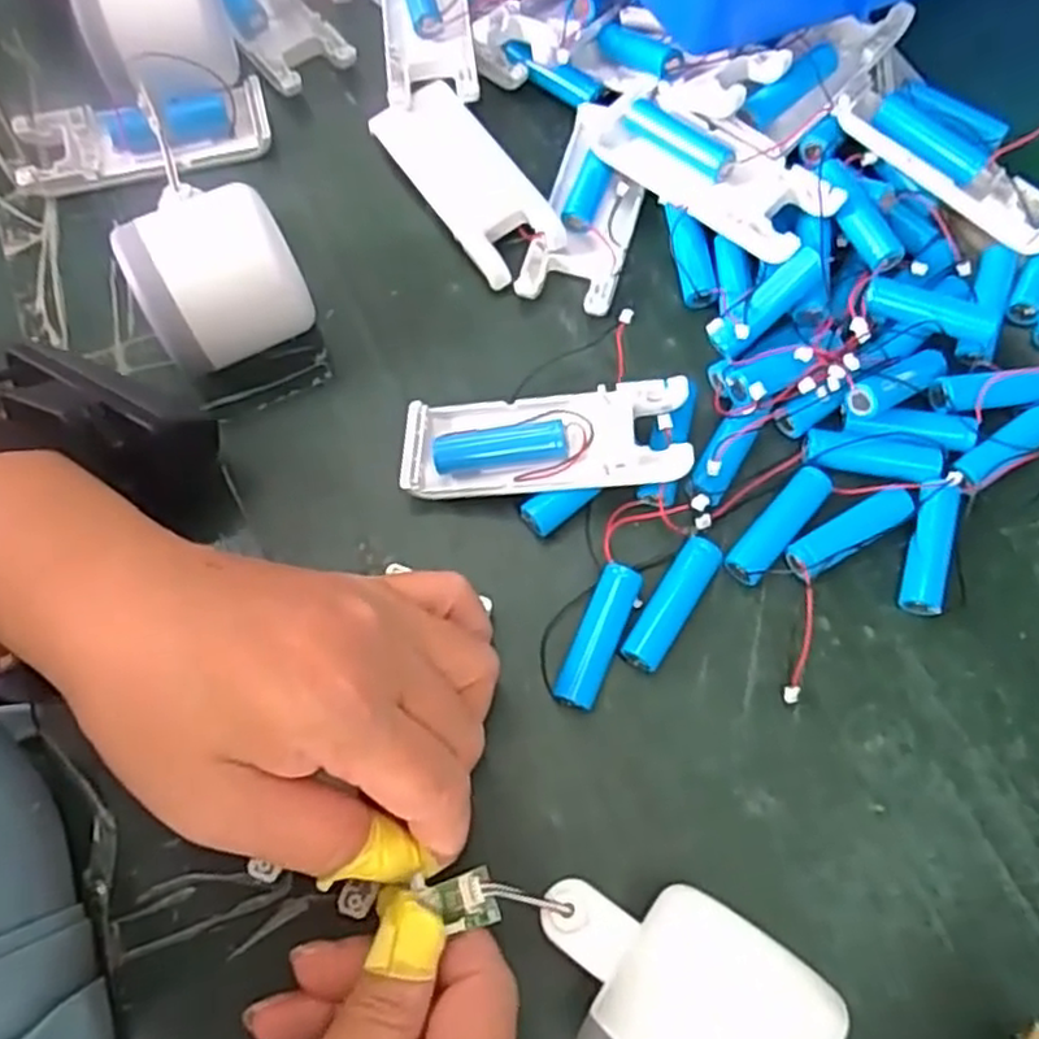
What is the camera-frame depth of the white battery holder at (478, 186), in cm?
36.4
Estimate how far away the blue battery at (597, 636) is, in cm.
29.6
